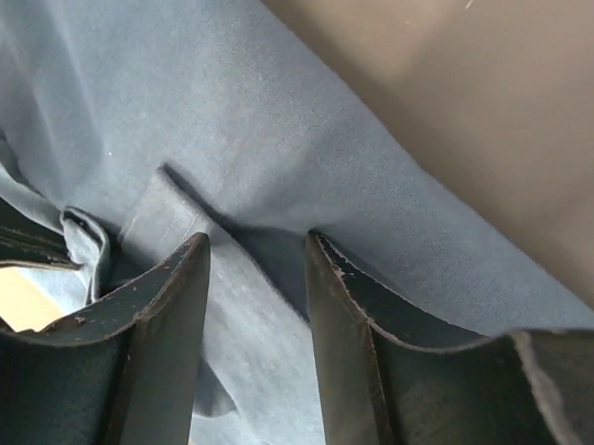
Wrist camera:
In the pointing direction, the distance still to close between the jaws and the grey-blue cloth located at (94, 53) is 5 centimetres.
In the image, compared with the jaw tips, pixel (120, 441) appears lower.
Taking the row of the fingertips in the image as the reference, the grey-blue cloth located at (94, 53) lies above it.
